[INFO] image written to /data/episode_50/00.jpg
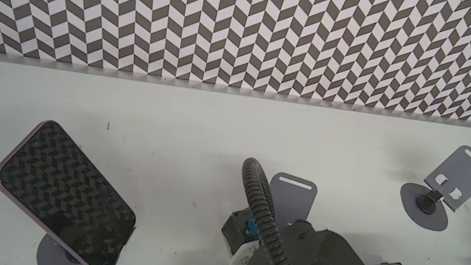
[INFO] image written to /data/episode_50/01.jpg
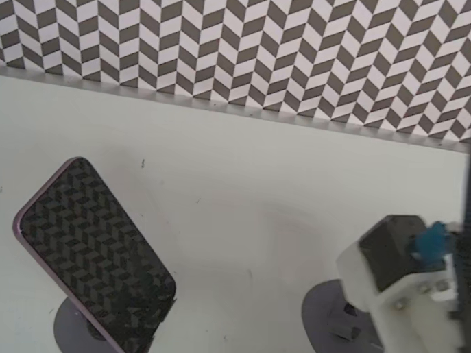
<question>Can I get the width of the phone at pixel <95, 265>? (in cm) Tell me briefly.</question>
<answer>Around 7.3 cm, I'd say.</answer>
